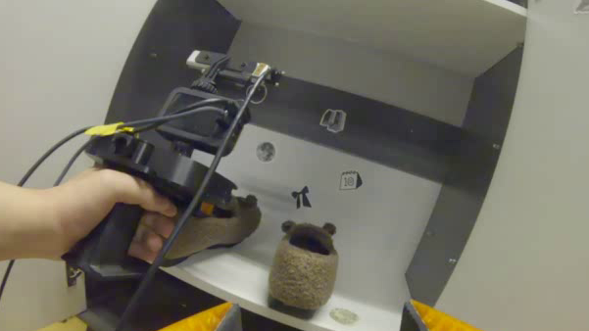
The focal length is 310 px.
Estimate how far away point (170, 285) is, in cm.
56.7
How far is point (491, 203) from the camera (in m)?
0.28
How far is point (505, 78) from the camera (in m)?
0.34
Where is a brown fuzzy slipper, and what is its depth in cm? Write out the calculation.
Location: (304, 265)
Edges: (273, 260), (336, 269)
Apparent span = √((336 - 273)² + (269 - 260)²) = 64 px
True span ≈ 6.7 cm
Distance = focal length × true span / apparent span = 310 × 6.7 / 64 = 32.5 cm
